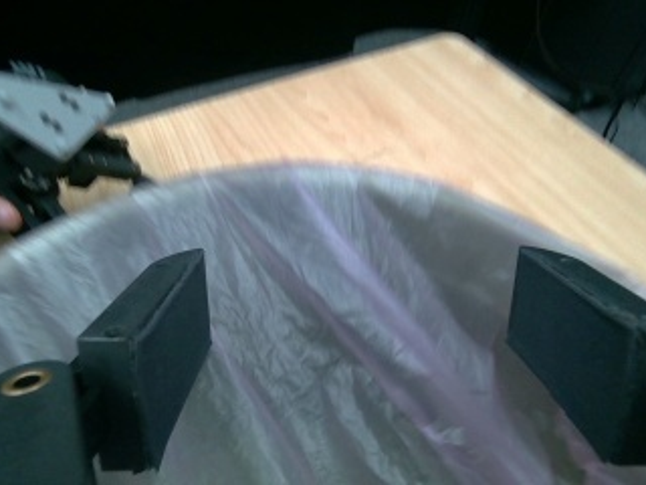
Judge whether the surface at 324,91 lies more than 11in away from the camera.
Yes
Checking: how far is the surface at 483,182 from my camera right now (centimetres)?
Maybe 41.5cm.
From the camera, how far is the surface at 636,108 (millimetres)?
Depth: 1599mm.
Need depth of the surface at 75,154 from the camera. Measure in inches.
That's 12.2in.
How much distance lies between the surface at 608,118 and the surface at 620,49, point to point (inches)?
Somewhere around 10.6in.
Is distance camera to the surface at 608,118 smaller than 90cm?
No
